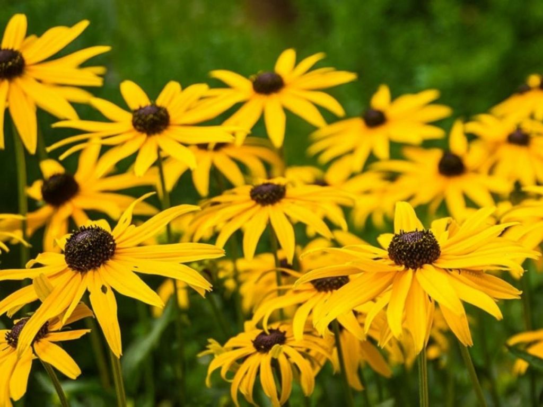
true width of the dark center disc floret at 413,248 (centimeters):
1.5
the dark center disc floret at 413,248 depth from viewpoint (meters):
0.410
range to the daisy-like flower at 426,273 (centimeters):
40.4
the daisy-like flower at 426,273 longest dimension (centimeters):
7.0
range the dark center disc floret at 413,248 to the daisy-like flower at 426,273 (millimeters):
10
